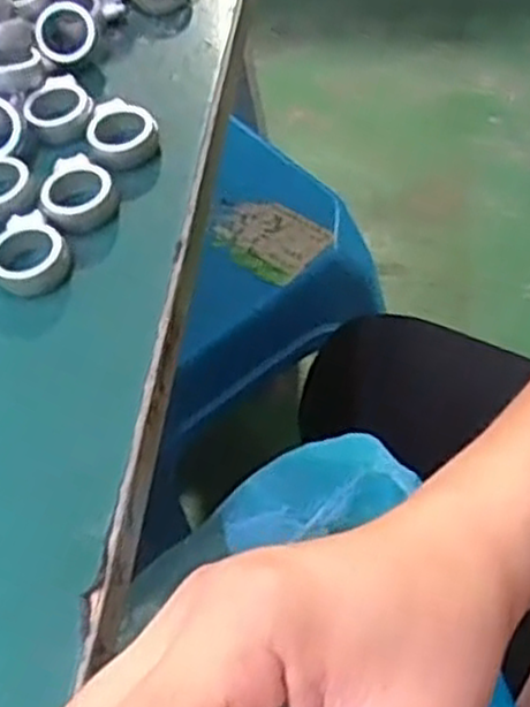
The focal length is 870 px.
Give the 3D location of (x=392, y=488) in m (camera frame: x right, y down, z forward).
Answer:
(0.054, 0.056, 0.357)

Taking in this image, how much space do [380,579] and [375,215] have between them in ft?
3.576

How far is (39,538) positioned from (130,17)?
9.53 inches

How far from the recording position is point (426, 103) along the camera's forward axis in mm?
1372

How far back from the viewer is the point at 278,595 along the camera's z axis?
18.2 cm

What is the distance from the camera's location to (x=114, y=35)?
15.38 inches

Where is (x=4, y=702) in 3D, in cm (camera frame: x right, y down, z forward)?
(-6.6, 9.1, 23.6)

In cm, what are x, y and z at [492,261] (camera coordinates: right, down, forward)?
(32.5, -13.1, 120.0)

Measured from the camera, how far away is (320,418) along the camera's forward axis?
2.013ft

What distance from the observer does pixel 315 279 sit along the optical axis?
24.57 inches

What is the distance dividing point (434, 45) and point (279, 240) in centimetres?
96.0

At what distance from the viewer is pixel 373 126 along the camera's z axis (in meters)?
1.338

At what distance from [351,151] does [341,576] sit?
46.82 inches

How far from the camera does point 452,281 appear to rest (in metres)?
1.190

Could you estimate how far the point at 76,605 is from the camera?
247 millimetres

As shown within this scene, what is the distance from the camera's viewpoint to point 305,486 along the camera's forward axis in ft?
1.109

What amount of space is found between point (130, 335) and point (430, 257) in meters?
0.966
